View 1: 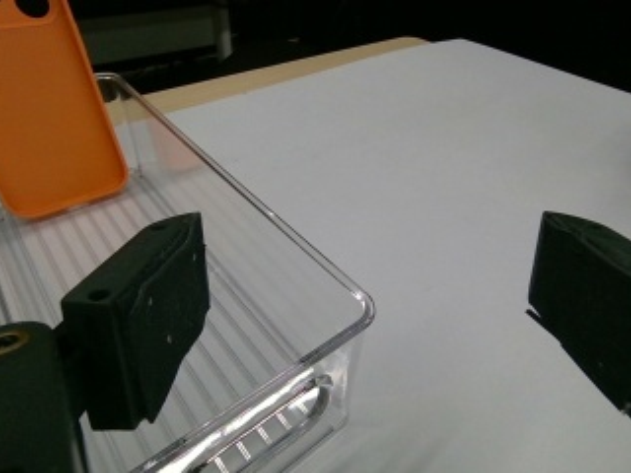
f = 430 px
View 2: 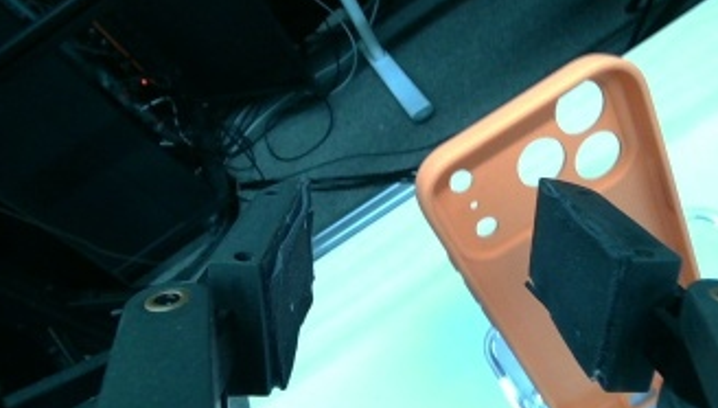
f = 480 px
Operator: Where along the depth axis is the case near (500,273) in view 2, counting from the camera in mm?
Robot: 158 mm
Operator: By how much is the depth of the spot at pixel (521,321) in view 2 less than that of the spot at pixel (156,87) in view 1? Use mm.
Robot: 1751 mm
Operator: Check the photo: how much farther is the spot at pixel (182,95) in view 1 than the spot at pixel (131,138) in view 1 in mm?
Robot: 176 mm
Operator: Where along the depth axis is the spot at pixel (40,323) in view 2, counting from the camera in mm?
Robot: 1050 mm
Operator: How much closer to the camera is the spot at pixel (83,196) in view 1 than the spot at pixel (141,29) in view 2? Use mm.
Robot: 1244 mm
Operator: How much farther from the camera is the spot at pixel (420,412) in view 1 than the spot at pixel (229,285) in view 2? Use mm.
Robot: 114 mm
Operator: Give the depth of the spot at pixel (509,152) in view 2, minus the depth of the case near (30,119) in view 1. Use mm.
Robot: -125 mm
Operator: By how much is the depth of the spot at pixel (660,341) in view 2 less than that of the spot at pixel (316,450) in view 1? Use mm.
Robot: 108 mm
